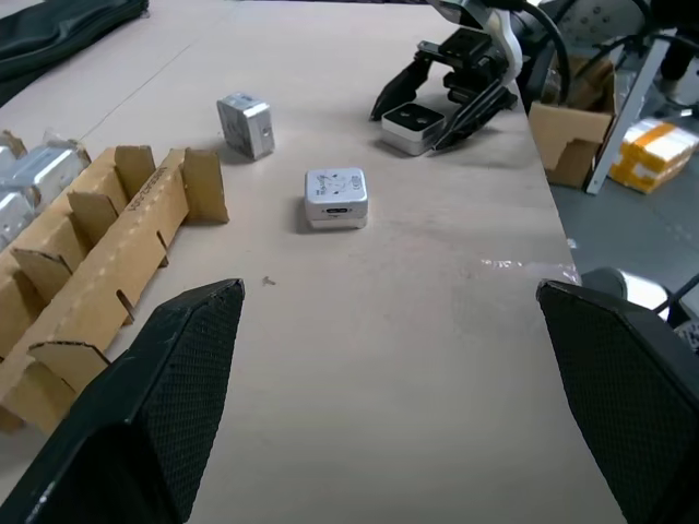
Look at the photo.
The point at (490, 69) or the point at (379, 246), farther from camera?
It would be the point at (490, 69).
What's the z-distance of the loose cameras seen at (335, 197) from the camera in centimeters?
I'd say 26.6 cm.
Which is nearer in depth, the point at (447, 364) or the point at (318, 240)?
The point at (447, 364) is closer.
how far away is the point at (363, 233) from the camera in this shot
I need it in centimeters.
27.3 cm from the camera.
